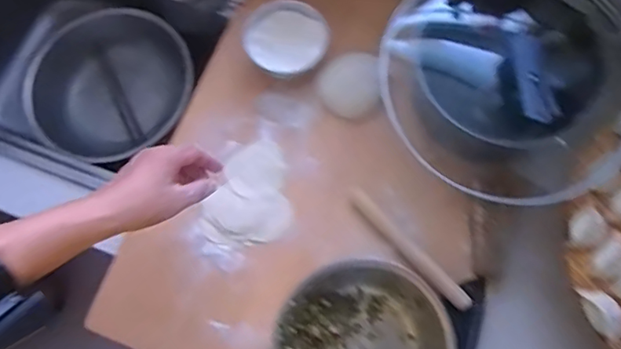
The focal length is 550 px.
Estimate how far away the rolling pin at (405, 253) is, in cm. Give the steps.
Edges: (350, 193), (469, 309)
True span ~ 22.8 cm
Span in pixels = sqrt((469 - 350)**2 + (309 - 193)**2) = 166 px
Distance from the camera = focal length * true span / span in pixels = 550 * 22.8 / 166 = 75.5 cm
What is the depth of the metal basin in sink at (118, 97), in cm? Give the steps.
Edges: (22, 86), (194, 86)
True span ~ 35.4 cm
Span in pixels = 194 - 22 = 172 px
Distance from the camera = focal length * true span / span in pixels = 550 * 35.4 / 172 = 113.2 cm
